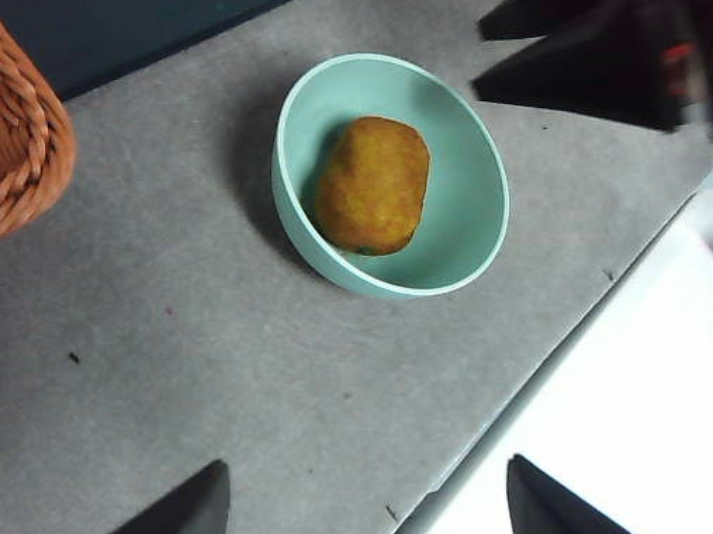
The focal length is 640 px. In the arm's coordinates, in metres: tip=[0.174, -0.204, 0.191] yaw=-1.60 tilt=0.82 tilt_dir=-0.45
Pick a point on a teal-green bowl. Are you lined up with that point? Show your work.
Teal-green bowl: at (461, 231)
Spot straight below the gripper: (213, 529)
Offset right in the picture: about 0.108 m
Offset up in the picture: about 0.146 m
Picture right, in the arm's axes = (cos(yaw), sin(yaw)) = (cos(-1.60), sin(-1.60)) = (-0.029, -1.000)
Picture up, in the arm's axes = (-sin(yaw), cos(yaw)) = (1.000, -0.029)
Move = offset right * picture right + offset up * picture up = 0.108 * (-0.029, -1.000) + 0.146 * (1.000, -0.029) = (0.143, -0.112) m
Target = tip + move = (0.174, -0.204) + (0.143, -0.112) = (0.317, -0.316) m
Length of the move = sqrt(0.143^2 + (-0.112)^2) = 0.182 m
Lined up (within 0.02 m)? 0.182 >= 0.02, so no
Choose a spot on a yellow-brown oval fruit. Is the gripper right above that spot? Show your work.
Yellow-brown oval fruit: at (370, 194)
Spot straight below the gripper: (213, 529)
Offset right in the picture: about 0.052 m
Offset up in the picture: about 0.148 m
Picture right, in the arm's axes = (cos(yaw), sin(yaw)) = (cos(-1.60), sin(-1.60)) = (-0.029, -1.000)
Picture up, in the arm's axes = (-sin(yaw), cos(yaw)) = (1.000, -0.029)
Move = offset right * picture right + offset up * picture up = 0.052 * (-0.029, -1.000) + 0.148 * (1.000, -0.029) = (0.146, -0.056) m
Target = tip + move = (0.174, -0.204) + (0.146, -0.056) = (0.320, -0.260) m
Length of the move = sqrt(0.146^2 + (-0.056)^2) = 0.156 m
Lined up (within 0.02 m)? 0.156 >= 0.02, so no
